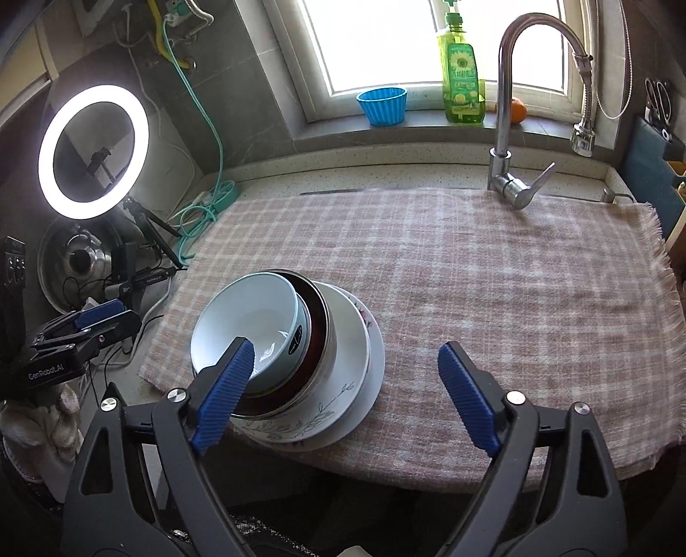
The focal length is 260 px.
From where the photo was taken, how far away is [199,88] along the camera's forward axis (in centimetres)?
47.1

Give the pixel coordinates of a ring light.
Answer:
(92, 150)

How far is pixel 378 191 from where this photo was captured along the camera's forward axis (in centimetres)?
45.9

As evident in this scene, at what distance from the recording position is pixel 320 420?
0.707 ft

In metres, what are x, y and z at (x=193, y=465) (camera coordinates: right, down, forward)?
(-0.037, 0.048, 0.044)

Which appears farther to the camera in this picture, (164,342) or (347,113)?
(347,113)

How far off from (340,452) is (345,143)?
58.0 centimetres

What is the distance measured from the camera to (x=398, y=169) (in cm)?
53.9

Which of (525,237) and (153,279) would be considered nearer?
(525,237)

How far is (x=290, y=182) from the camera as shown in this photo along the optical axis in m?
0.617

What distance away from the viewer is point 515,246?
1.034 feet

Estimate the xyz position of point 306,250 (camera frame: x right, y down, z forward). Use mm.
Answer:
(-58, -32, 405)

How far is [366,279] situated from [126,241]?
2.309 feet

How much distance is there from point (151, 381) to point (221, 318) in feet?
0.903

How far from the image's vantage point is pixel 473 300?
11.36 inches

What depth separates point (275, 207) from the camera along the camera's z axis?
507 mm

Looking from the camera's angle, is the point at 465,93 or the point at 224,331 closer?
the point at 224,331

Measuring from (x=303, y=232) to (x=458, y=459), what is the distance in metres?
0.392
